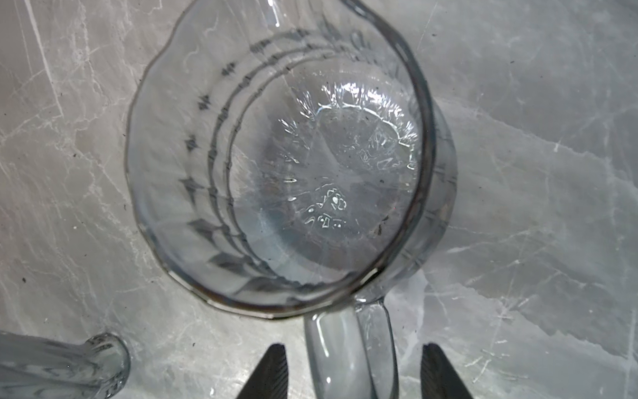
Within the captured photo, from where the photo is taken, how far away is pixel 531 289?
0.14 metres

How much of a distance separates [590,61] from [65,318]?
1.028 ft

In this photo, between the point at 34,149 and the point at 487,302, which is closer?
the point at 487,302

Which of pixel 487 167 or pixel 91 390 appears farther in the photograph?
pixel 91 390

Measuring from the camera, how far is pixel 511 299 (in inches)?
5.76

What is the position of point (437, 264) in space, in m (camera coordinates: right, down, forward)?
(0.060, 0.030, 0.156)

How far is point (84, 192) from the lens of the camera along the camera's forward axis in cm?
20.9

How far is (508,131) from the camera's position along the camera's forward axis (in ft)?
0.48

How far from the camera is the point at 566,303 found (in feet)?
0.46

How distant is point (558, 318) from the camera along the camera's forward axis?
14.1cm

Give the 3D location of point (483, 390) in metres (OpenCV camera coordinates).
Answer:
(0.079, 0.085, 0.149)

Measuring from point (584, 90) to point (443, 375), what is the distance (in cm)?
14.8

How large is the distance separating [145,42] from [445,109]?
180 mm

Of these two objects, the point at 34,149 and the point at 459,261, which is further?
the point at 34,149

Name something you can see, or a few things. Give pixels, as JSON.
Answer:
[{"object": "clear glass pitcher", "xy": [279, 138]}]

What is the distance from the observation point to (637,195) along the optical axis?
13.2 cm

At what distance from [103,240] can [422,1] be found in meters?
0.22

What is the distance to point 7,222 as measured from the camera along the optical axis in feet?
0.73
